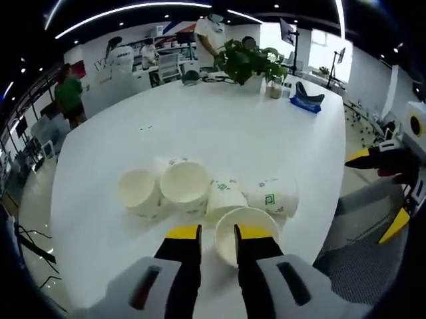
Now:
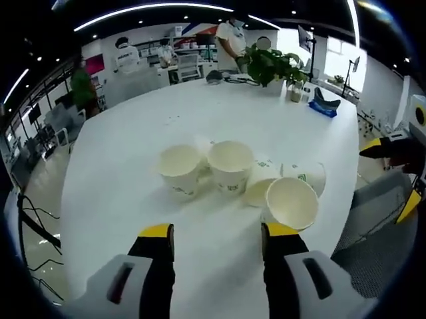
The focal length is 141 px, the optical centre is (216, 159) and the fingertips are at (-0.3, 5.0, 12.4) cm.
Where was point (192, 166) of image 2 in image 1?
[148, 193]
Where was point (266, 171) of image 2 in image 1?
[225, 195]
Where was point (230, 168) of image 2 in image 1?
[183, 197]
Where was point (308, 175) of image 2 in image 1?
[277, 195]
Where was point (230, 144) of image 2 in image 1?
[184, 167]
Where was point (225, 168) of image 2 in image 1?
[178, 198]
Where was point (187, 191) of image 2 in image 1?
[150, 215]
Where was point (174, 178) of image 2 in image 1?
[132, 207]
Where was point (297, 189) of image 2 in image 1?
[256, 221]
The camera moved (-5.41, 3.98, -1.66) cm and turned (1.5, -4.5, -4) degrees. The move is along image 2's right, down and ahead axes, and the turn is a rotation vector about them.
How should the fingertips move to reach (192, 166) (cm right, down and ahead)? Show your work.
In image 1: (148, 193)
Lens distortion: too large to triangulate
Depth by eye ≈ 20.2 cm
Right of the camera = (x − centre x) × depth ÷ focal length = (192 − 216) × 20.2 ÷ 141 = -3.4 cm
Down from the camera = (y − centre y) × depth ÷ focal length = (166 − 159) × 20.2 ÷ 141 = 1.0 cm
Offset = (right, down, depth) − fingertips = (-3.4, 1.0, 20.2) − (-0.3, 5.0, 12.4) = (-3.1, -4.0, 7.8) cm
Between the fingers? no
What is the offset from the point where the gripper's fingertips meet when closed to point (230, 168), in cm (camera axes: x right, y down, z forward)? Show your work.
In image 1: (183, 197)
Lens distortion: small
Corrected for the turn = (183, 197) rotated by (-1.5, 4.5, 4) degrees = (192, 198)
Disparity in x = 192 − 230 = -38 px
Pixels from centre = 192 − 216 = -24 px
Depth = (focal length × move right − pixels from centre × move ahead) ÷ disparity = (141 × (-5.41) − (-24) × (-1.66)) ÷ (-38) = (-762.81 − 39.84) ÷ (-38) = -802.65 ÷ (-38) = 21.1 cm
Right of the camera = (x − centre x) × depth ÷ focal length = (230 − 216) × 21.1 ÷ 141 = 2.1 cm
Down from the camera = (y − centre y) × depth ÷ focal length = (168 − 159) × 21.1 ÷ 141 = 1.3 cm
Offset = (right, down, depth) − fingertips = (2.1, 1.3, 21.1) − (-0.3, 5.0, 12.4) = (2.4, -3.7, 8.7) cm
Between the fingers? no
